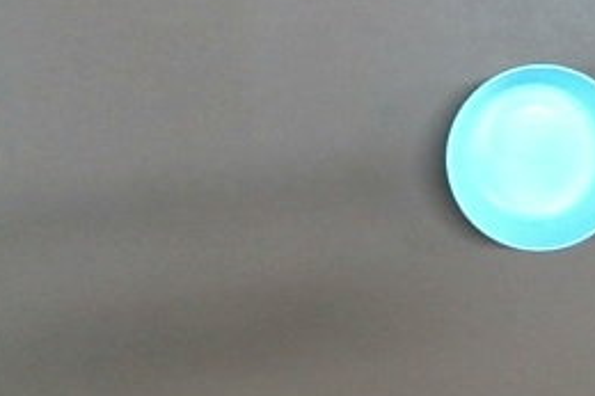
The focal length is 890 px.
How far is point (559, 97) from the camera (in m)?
0.585
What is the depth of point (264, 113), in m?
0.612
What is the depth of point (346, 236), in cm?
62.0
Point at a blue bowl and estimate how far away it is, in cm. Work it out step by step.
Location: (543, 154)
Edges: (541, 65), (541, 250)
Size in the image = 250 - 65 = 185 px
Actual size ≈ 12.1 cm
Distance from the camera = focal length × actual size / size in the image = 890 × 12.1 / 185 = 58.2 cm
